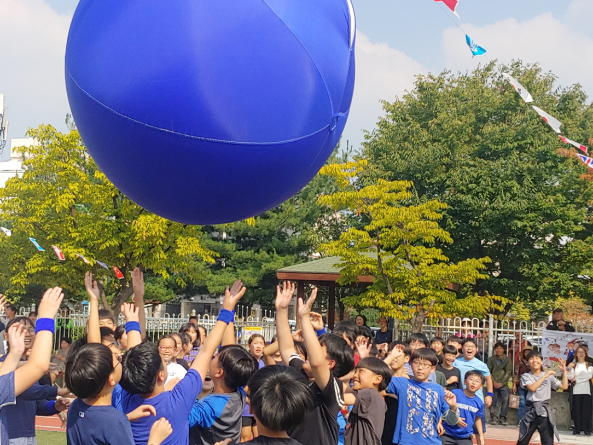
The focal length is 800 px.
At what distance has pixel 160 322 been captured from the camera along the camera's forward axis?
76.4 feet

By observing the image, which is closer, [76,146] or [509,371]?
[509,371]

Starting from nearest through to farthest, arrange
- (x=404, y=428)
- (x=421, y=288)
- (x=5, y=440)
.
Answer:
(x=5, y=440)
(x=404, y=428)
(x=421, y=288)

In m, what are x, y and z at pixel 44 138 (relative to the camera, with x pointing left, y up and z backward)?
(8.30, 2.73, -26.51)

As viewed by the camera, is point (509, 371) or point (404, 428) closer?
point (404, 428)

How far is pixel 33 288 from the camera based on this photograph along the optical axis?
3861 centimetres

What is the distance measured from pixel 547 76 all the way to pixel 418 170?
948 cm

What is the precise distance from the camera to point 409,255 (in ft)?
65.8

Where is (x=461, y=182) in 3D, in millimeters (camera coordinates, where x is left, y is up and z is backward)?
(-5168, 1233, -25099)

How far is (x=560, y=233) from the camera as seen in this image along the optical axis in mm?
24472

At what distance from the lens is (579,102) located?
32291 millimetres

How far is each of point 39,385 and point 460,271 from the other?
1506 cm

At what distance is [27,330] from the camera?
19.9ft

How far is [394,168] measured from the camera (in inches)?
1075

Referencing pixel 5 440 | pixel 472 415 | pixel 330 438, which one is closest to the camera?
pixel 5 440

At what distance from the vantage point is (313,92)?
417 centimetres

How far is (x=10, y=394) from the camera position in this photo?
368 cm

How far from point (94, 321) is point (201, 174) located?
169 centimetres

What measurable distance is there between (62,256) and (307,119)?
19865mm

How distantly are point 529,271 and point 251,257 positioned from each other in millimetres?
13135

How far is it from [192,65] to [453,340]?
10573 mm

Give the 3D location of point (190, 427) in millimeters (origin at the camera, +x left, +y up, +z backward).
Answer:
(722, -1398, -5337)

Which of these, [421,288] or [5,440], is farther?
[421,288]
